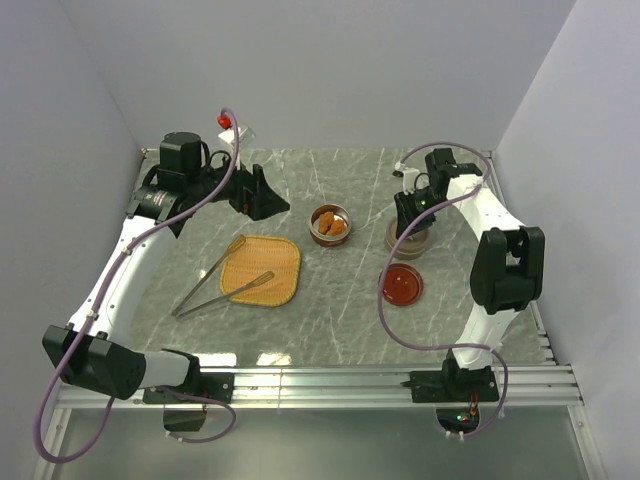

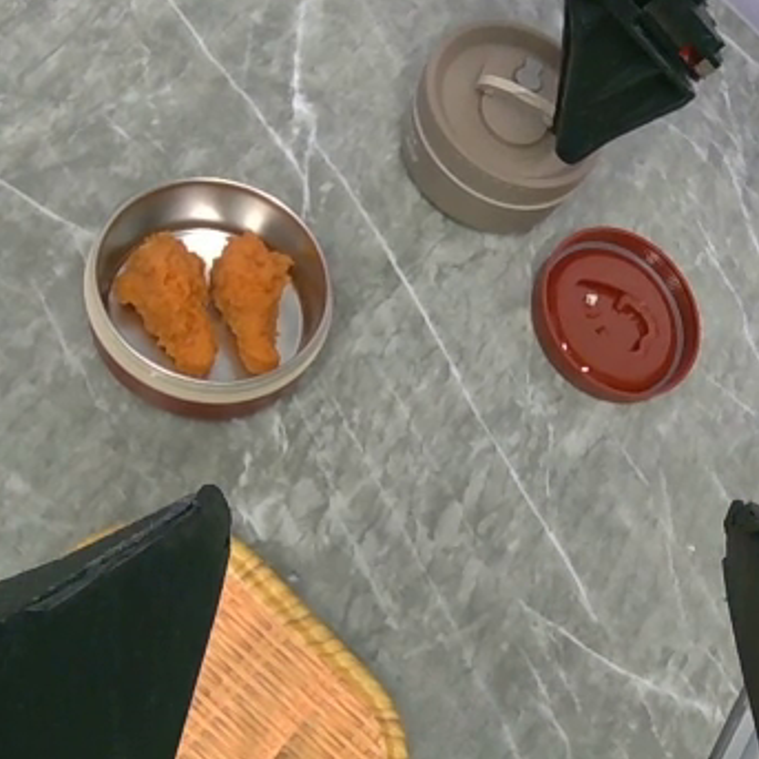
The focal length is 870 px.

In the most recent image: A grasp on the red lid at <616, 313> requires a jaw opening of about 0.117 m.
